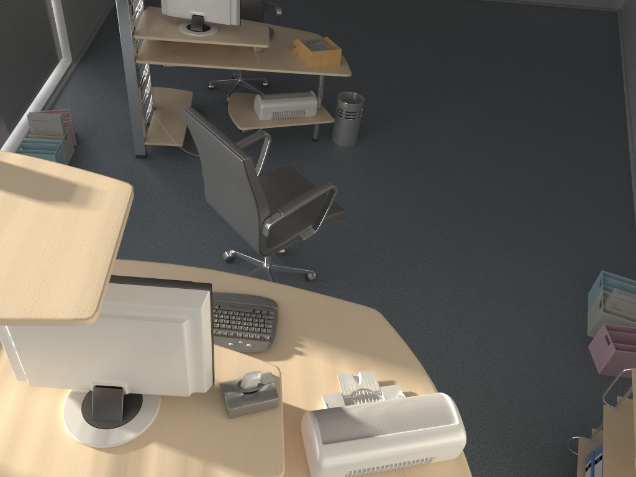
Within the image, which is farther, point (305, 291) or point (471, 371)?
point (471, 371)

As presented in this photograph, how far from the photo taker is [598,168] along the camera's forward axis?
14.9 feet

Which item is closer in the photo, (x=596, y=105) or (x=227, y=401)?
(x=227, y=401)

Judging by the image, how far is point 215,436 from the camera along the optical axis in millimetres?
1433

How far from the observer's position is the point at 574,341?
9.95 feet

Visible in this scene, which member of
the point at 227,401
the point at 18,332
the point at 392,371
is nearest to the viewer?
the point at 18,332

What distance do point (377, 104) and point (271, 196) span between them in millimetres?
2493

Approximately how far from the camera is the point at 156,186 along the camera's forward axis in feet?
12.2

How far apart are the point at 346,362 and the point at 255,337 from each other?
317 mm

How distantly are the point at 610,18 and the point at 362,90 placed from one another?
493cm

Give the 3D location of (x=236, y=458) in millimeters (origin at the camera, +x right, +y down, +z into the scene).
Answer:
(-205, 558, 1396)

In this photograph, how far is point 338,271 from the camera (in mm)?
3265

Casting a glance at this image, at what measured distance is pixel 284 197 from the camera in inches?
113

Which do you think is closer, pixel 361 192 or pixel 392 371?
pixel 392 371

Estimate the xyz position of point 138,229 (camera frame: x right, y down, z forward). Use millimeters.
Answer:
(-1094, -55, 3363)

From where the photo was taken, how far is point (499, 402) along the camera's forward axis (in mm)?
2672

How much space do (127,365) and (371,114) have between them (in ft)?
12.7

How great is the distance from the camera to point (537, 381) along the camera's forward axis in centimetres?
279

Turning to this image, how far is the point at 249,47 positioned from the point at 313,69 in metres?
0.53

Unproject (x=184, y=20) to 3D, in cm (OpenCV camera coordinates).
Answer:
(-89, -145, 367)

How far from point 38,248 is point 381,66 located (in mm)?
5081

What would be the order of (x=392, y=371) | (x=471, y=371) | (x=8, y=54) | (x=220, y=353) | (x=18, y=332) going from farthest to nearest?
1. (x=8, y=54)
2. (x=471, y=371)
3. (x=392, y=371)
4. (x=220, y=353)
5. (x=18, y=332)

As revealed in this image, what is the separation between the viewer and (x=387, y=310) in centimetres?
306
